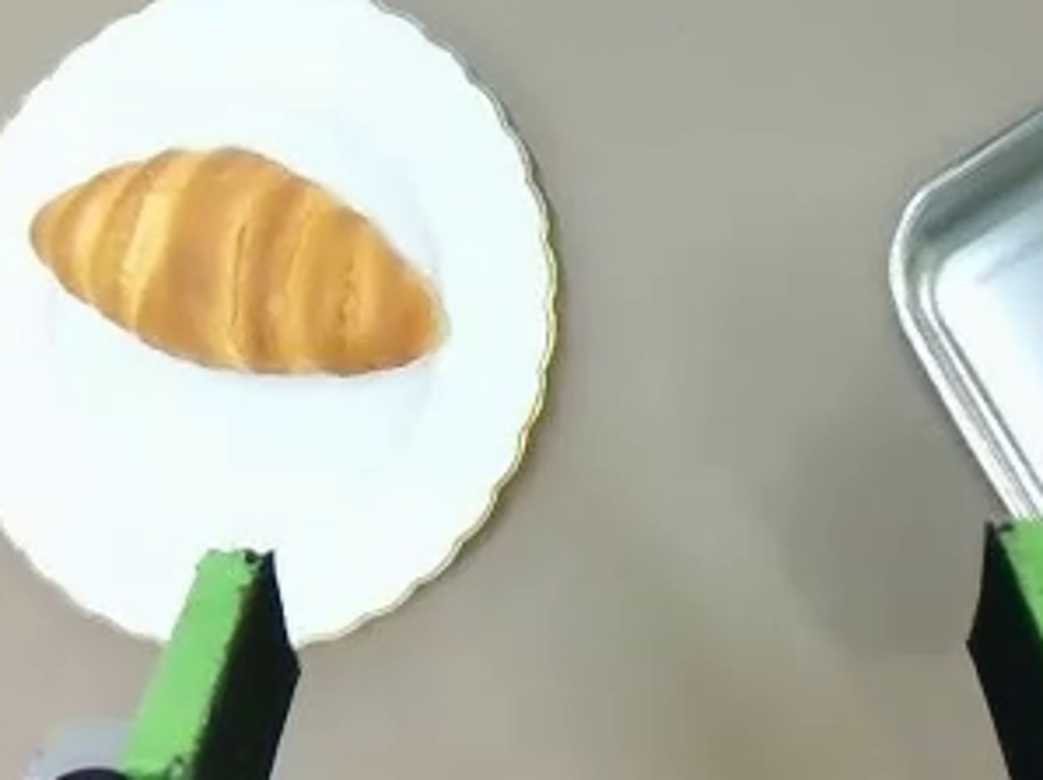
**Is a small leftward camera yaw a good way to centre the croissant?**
yes

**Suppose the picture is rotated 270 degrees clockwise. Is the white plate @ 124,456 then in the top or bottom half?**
bottom

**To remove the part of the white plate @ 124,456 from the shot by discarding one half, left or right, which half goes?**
left

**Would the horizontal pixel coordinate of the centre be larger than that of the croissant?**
yes

